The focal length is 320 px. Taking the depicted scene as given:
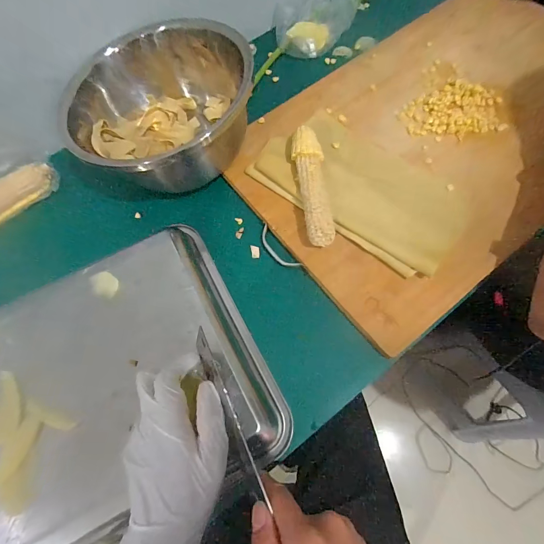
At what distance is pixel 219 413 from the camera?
292 millimetres

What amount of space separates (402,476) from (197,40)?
52.31 inches

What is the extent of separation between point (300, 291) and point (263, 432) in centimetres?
17.9

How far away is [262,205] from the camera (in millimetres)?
476

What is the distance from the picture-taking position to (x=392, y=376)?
1.099m

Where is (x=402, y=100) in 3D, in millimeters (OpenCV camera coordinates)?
(220, -288, 541)

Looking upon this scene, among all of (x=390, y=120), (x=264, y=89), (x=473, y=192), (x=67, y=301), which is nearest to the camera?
(x=67, y=301)

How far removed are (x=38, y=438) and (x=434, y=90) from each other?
0.747 m

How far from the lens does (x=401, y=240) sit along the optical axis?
1.437ft

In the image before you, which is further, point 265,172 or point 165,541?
point 265,172

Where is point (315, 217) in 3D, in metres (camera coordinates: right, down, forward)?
(0.057, -0.071, 0.417)

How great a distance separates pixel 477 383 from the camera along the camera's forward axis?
1059 millimetres

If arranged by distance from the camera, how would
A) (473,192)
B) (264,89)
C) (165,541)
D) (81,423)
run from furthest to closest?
(264,89) > (473,192) > (81,423) > (165,541)

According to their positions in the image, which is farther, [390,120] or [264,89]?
[264,89]

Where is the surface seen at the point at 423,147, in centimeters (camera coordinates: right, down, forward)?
(23.7, -19.5, 50.1)

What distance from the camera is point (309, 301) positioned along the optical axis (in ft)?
1.419

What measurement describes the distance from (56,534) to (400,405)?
103.5 cm

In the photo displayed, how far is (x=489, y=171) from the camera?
48.3 centimetres

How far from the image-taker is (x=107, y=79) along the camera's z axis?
489mm

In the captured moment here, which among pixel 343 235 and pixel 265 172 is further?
pixel 265 172

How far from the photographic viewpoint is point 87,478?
1.089ft

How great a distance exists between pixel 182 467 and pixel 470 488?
3.875ft

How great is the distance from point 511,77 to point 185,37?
570mm
